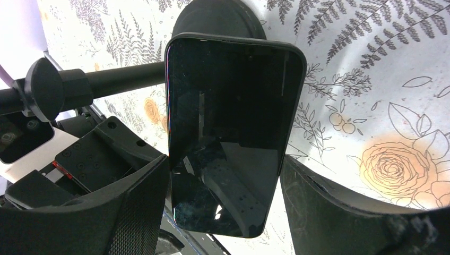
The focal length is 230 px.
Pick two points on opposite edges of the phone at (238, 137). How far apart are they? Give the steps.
Real size ≈ 6.7 cm
Edges: (168, 130), (287, 142)
Apparent size = √((287 − 168)² + (142 − 130)²) = 120 px
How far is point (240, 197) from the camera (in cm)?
15.0
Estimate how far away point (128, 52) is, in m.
0.325
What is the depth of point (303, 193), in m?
0.100
